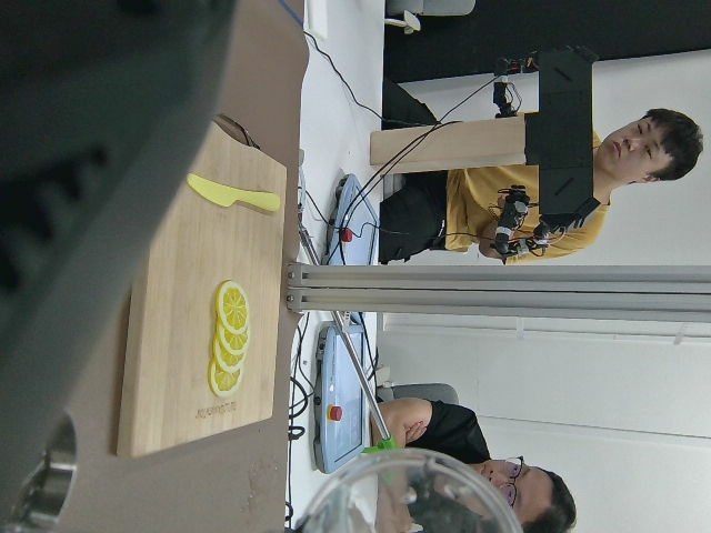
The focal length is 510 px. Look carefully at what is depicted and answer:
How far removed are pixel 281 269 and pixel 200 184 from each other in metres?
0.205

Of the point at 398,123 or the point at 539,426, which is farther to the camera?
the point at 539,426

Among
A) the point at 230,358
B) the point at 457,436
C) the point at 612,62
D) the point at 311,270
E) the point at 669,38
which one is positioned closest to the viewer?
the point at 230,358

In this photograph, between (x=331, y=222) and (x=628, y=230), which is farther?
(x=628, y=230)

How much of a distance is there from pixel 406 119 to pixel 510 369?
1383mm

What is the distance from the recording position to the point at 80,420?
408 mm

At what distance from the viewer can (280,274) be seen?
675mm

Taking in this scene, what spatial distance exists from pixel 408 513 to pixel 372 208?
110.8 centimetres

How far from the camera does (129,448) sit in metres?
0.438

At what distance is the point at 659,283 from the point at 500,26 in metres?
2.192

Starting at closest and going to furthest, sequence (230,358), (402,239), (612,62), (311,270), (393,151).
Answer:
(230,358) → (311,270) → (393,151) → (402,239) → (612,62)

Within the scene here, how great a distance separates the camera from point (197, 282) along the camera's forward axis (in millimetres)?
518

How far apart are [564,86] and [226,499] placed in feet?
3.707

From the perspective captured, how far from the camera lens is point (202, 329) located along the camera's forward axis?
524 millimetres

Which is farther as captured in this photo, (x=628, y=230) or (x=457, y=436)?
(x=628, y=230)

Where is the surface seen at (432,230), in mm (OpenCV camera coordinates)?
(246, -111, 1663)

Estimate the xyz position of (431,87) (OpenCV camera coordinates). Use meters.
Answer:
(0.382, -0.908, 2.624)

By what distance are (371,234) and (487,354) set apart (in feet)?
4.709

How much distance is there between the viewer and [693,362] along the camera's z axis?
85.34 inches

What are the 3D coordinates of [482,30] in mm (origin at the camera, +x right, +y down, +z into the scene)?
(594, -1107, 2424)

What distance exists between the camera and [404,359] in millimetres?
2633

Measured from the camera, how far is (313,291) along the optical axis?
702 millimetres

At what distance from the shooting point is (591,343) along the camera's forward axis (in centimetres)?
231.8
